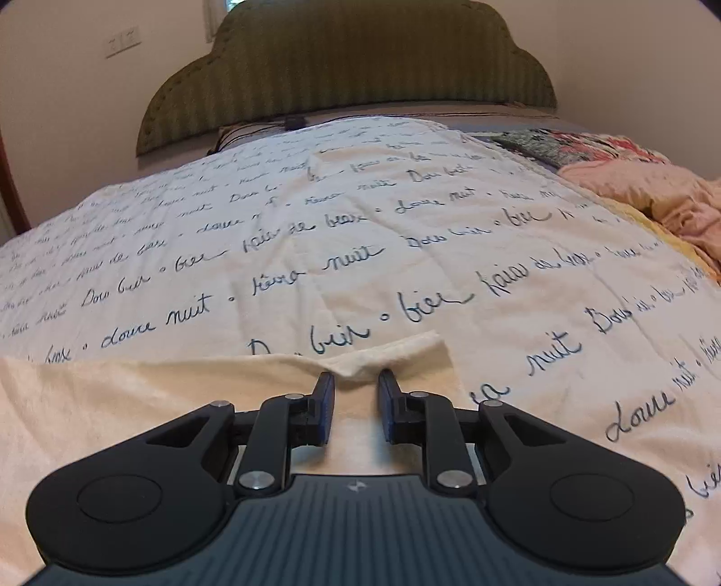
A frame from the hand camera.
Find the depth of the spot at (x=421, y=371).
approximately 13.8 cm
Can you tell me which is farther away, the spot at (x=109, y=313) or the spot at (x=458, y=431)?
the spot at (x=109, y=313)
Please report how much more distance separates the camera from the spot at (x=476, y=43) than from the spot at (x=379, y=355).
approximately 108.3 cm
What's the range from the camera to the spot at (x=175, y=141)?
approximately 112.5 cm
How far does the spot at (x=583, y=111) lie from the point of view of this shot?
approximately 140.6 cm
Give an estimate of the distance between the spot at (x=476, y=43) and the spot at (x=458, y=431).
approximately 184.7 cm
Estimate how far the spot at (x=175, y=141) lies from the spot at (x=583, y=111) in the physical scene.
approximately 215.3 cm
